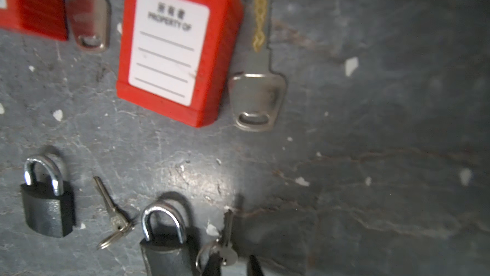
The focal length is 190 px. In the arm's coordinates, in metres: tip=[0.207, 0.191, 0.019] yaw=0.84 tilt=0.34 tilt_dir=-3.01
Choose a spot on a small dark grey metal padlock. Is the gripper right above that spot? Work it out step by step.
Small dark grey metal padlock: at (168, 264)
Spot straight below the gripper: (235, 250)
Error right in the image ≈ -0.036 m
Error up in the image ≈ -0.008 m
Image right, in the arm's axes = (cos(yaw), sin(yaw)) = (cos(0.84), sin(0.84)) = (0.667, 0.745)
Image up, in the arm's axes = (-sin(yaw), cos(yaw)) = (-0.745, 0.667)
Move = error right · image right + error up · image up = -0.036 · (0.667, 0.745) + (-0.008) · (-0.745, 0.667) = (-0.018, -0.032) m
New position = tip + move = (0.207, 0.191) + (-0.018, -0.032) = (0.189, 0.159) m
Distance to move = √((-0.018)² + (-0.032)²) = 0.037 m
Lined up (within 0.02 m)? 0.037 ≥ 0.02, so no
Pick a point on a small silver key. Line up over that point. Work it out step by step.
Small silver key: at (227, 235)
Spot straight below the gripper: (235, 250)
Error right in the image ≈ -0.004 m
Error up in the image ≈ 0.009 m
Image right, in the arm's axes = (cos(yaw), sin(yaw)) = (cos(0.84), sin(0.84)) = (0.667, 0.745)
Image up, in the arm's axes = (-sin(yaw), cos(yaw)) = (-0.745, 0.667)
Move = error right · image right + error up · image up = -0.004 · (0.667, 0.745) + 0.009 · (-0.745, 0.667) = (-0.009, 0.003) m
New position = tip + move = (0.207, 0.191) + (-0.009, 0.003) = (0.198, 0.194) m
Distance to move = √((-0.009)² + 0.003²) = 0.009 m
Lined up to begin with (within 0.02 m)? 0.009 < 0.02, so yes
